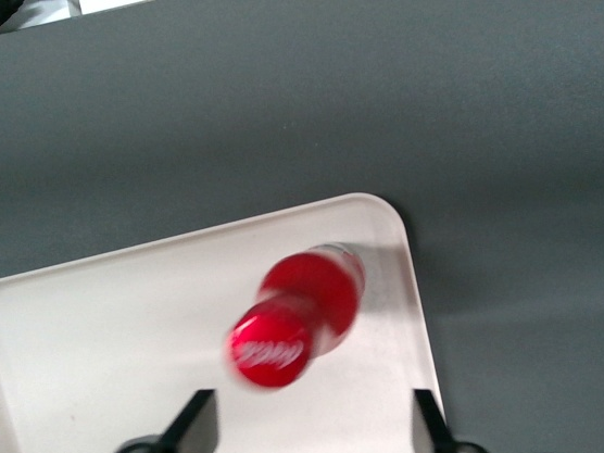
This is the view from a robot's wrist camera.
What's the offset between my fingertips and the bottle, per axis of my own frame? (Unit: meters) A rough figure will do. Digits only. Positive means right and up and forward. [0.00, 0.03, 0.02]
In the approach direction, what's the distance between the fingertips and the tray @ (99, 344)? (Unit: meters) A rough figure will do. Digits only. 0.18
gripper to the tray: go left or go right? left
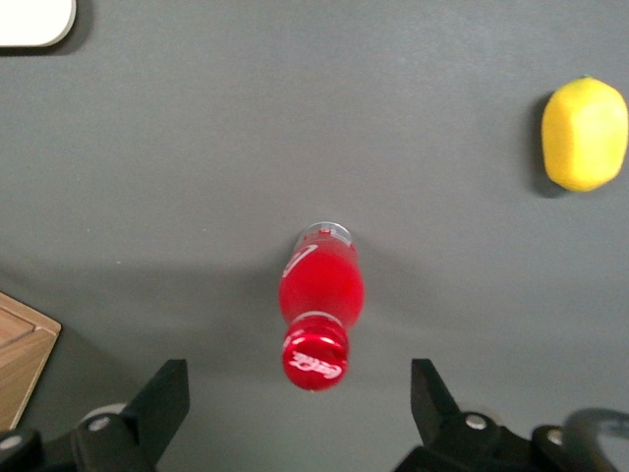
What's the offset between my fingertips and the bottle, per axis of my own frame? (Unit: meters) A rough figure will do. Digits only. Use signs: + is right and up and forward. [0.01, 0.02, 0.04]
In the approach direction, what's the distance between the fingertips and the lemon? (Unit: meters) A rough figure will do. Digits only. 0.13
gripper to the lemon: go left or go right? right
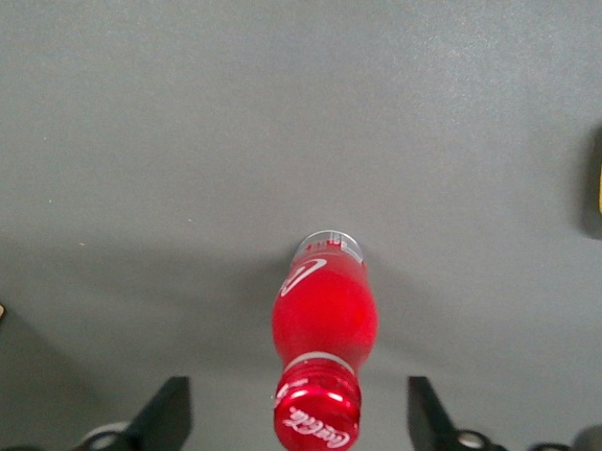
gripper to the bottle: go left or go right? right
